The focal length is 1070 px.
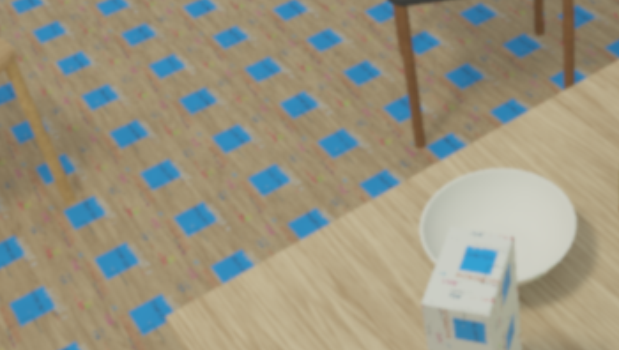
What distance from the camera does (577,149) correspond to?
1.300 meters

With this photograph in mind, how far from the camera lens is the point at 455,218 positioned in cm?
123.2

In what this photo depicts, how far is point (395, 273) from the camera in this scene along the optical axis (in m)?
1.212

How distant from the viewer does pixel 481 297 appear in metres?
0.935

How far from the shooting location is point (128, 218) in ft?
8.689

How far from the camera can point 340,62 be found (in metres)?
2.948

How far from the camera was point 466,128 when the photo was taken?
2670 mm

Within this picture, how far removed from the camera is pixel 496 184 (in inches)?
48.74

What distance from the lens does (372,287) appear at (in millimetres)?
1203
